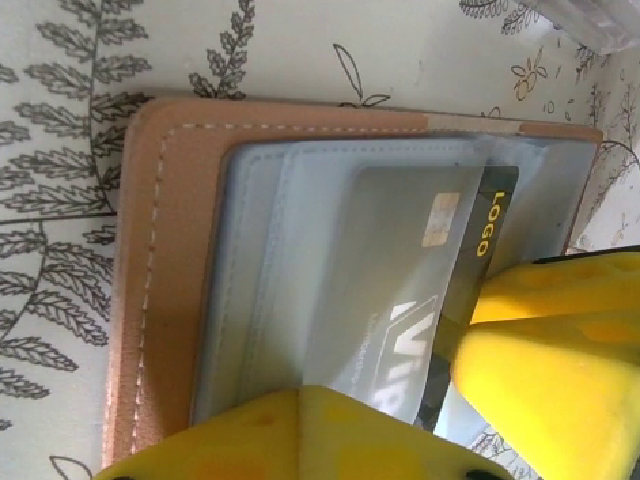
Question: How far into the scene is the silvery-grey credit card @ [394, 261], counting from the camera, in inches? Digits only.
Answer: 4.1

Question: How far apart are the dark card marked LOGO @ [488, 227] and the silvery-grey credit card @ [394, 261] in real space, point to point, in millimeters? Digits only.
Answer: 39

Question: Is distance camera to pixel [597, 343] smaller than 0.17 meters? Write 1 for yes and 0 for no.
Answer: 1

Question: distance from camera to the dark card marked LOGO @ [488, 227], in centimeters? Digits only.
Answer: 13.2

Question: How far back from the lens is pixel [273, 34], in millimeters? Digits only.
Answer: 73

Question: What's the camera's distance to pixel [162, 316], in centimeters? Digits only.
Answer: 7.2

